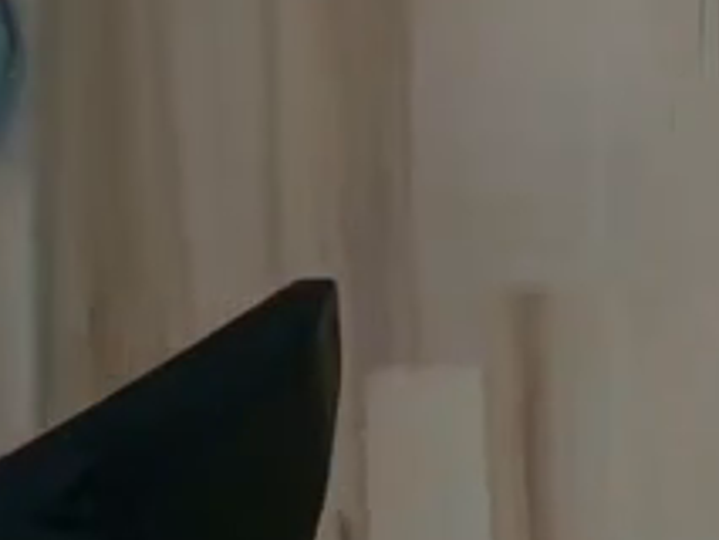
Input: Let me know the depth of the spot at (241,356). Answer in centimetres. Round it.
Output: 9 centimetres
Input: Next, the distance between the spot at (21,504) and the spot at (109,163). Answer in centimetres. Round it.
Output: 35 centimetres
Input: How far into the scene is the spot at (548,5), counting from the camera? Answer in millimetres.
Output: 373 millimetres
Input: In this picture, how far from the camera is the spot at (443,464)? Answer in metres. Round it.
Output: 0.39 metres
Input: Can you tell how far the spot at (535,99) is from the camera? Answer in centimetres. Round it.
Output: 38 centimetres
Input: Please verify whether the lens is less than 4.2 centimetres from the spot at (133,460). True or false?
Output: False
